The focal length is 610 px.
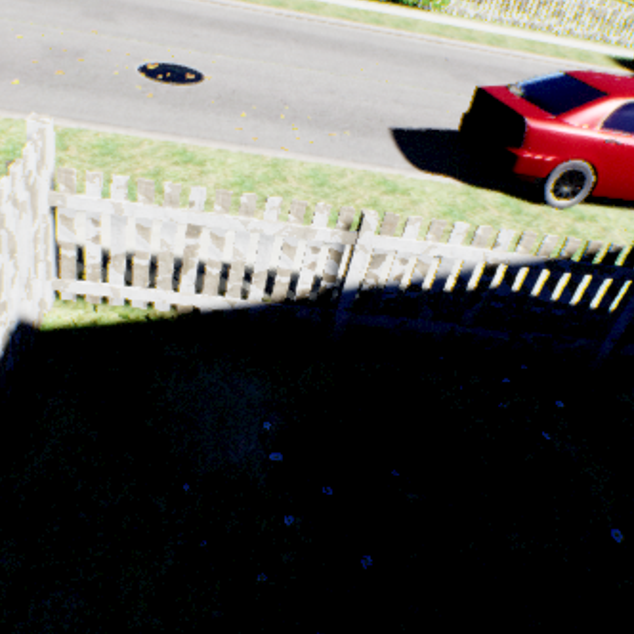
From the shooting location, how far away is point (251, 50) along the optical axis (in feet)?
39.4

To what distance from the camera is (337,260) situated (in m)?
5.05

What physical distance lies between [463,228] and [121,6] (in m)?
11.4

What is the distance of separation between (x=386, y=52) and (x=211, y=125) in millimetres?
7075

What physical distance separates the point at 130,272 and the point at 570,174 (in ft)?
19.6

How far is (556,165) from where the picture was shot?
8097 millimetres

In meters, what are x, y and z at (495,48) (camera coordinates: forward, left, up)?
(16.11, -4.74, 7.24)

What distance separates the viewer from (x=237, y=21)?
44.7 ft

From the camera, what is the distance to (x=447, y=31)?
54.8 ft

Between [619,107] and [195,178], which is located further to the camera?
[619,107]

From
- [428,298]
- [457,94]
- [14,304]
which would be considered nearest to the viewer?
[14,304]

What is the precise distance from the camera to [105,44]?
10533 millimetres

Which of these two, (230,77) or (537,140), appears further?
(230,77)

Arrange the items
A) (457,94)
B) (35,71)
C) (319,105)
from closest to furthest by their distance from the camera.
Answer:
(35,71)
(319,105)
(457,94)

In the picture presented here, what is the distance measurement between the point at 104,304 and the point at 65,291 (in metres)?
0.35

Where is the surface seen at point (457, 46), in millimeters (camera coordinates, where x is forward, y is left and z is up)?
(15962, -3706, 7258)

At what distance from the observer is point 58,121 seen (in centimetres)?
754

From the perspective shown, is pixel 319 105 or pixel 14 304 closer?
pixel 14 304

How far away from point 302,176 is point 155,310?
327cm

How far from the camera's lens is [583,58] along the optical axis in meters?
17.3

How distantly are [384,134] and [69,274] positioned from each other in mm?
6369

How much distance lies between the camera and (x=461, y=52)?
50.8 ft

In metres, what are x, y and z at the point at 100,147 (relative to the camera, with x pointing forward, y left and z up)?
(7.21, 2.68, 2.10)
